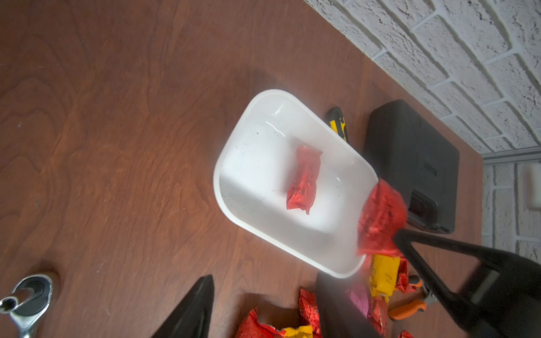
depth from camera for point (472, 125)
A rough figure will do.
=> 554 mm
What depth does the camera see point (51, 69) at? A rough figure will do.
=> 201 mm
Judging by depth only, is point (136, 318) nearer to the viewer than point (274, 281)? Answer yes or no.
=> Yes
Tell me how far into the scene point (447, 308) sits, measured from the camera. A rough figure will do.
=> 156 mm
What's the z-distance of point (211, 164) from the camera? A rough figure will do.
=> 259 mm
What's the distance from my viewpoint to point (144, 214)? A rough figure will do.
=> 224 mm
